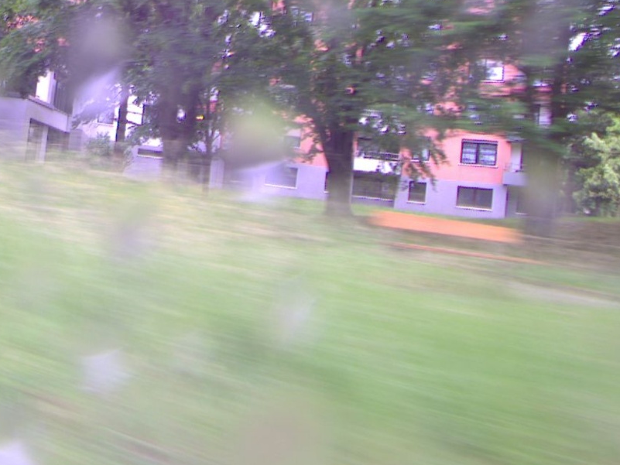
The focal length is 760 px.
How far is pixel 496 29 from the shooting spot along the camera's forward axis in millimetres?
15836

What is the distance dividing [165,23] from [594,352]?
64.3ft

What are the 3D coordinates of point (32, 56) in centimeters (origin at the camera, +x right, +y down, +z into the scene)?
(-851, -523, 2224)

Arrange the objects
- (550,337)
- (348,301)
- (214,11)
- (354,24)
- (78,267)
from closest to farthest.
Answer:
(550,337), (348,301), (78,267), (214,11), (354,24)

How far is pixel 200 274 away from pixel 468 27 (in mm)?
11016

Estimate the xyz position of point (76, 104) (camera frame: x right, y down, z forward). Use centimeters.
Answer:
(-1415, -744, 4450)

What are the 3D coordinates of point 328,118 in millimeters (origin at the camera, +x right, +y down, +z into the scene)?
(532, -3601, 25498)

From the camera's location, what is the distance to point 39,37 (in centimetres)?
2160

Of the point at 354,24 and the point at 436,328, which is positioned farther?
the point at 354,24

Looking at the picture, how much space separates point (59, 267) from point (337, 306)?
220cm

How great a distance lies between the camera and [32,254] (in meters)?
5.85

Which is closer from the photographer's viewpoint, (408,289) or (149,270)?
(408,289)

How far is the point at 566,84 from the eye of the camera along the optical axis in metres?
19.6

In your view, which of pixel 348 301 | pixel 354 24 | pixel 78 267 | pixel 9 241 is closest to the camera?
pixel 348 301

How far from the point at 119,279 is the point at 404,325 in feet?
6.64

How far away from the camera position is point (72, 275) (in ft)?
17.7

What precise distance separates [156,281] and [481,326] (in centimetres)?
214

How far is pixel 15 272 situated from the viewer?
5.90m

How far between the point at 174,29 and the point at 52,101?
2520 cm

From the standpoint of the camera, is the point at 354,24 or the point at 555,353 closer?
the point at 555,353

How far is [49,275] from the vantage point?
5818mm

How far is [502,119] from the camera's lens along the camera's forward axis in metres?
15.1

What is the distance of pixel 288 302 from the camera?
4.96 m
